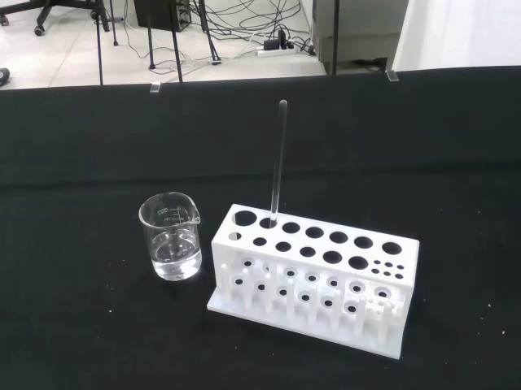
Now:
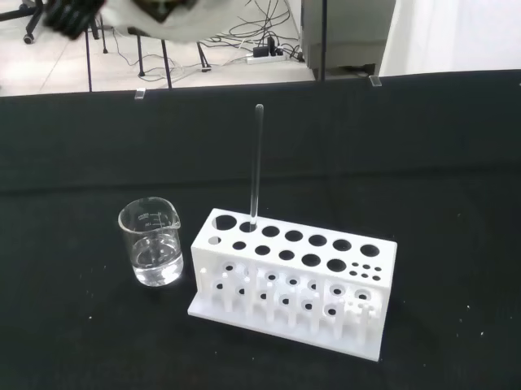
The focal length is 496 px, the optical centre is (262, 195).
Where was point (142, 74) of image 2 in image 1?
[152, 67]
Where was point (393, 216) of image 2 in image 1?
[412, 213]
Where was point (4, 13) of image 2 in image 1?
[17, 4]
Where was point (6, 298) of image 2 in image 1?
[26, 291]
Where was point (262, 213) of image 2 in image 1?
[282, 209]
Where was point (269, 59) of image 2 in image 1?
[280, 53]
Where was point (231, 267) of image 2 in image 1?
[250, 263]
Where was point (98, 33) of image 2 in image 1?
[109, 25]
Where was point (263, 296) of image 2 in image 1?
[282, 292]
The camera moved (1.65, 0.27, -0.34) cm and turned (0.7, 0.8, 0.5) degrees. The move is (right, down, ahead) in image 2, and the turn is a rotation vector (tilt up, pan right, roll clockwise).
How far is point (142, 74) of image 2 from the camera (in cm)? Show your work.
In image 1: (152, 67)
Lens distortion: small
Corrected for the turn = (152, 67) rotated by (-0.7, -0.8, -0.5) degrees = (144, 74)
Shift in x = 144 - 142 = 2 px, too small to triangulate
Depth ≈ 275.3 cm
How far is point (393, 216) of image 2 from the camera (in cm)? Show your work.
In image 1: (412, 213)
Lens distortion: small
Corrected for the turn = (412, 213) rotated by (-0.7, -0.8, -0.5) degrees = (405, 218)
Shift in x = 405 - 393 = 12 px
Pixels from centre = 405 - 262 = 143 px
Depth = (focal length * move right - pixels from centre * move ahead) / shift = (496 * 1.65 - 143 * (-0.34)) / 12 = (818.4 - (-48.62)) / 12 = 867.02 / 12 = 72.3 cm
